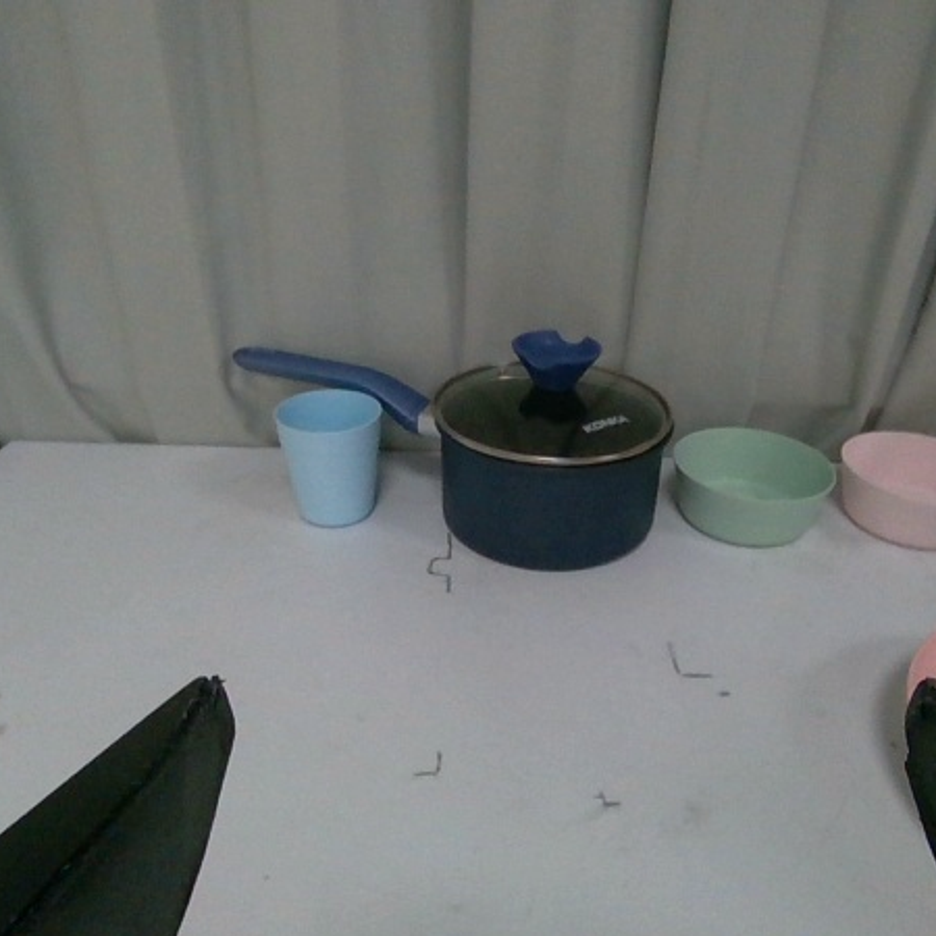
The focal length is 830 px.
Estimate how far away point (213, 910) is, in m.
0.36
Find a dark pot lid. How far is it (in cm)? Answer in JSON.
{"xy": [491, 410], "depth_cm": 57.7}
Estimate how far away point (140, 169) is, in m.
0.57
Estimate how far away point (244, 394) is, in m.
0.69
